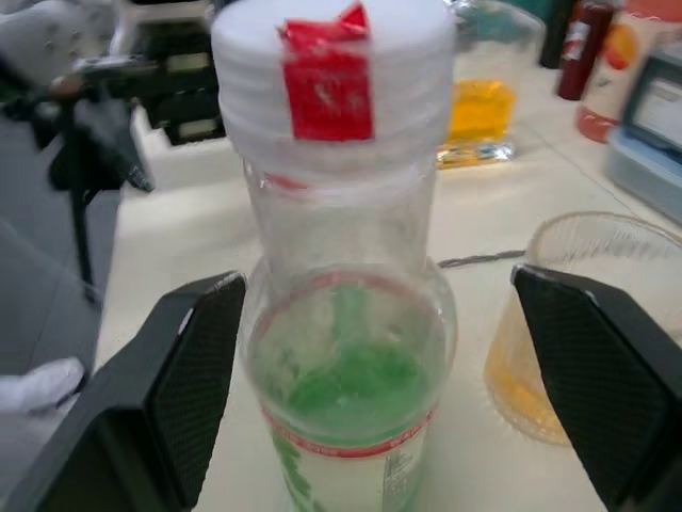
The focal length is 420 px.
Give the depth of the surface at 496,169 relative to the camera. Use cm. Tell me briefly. Close to 37.2 cm.
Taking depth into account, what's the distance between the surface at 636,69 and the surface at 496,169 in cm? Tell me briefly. Estimated: 13.7 cm.
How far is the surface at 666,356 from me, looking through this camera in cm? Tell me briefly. I'd say 6.1 cm.
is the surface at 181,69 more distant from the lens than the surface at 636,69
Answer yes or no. no
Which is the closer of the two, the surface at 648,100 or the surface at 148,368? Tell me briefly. The surface at 148,368 is closer.
